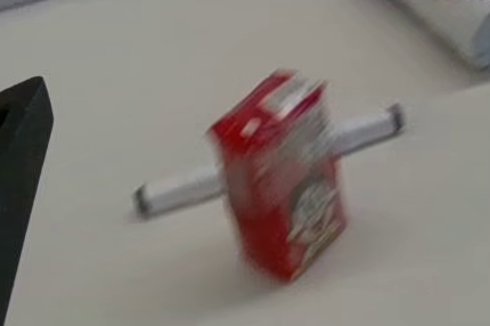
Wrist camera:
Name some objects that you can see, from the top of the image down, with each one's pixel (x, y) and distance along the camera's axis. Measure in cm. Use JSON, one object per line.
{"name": "red box", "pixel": [280, 174], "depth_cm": 30.9}
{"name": "white marker", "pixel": [203, 184], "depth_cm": 39.1}

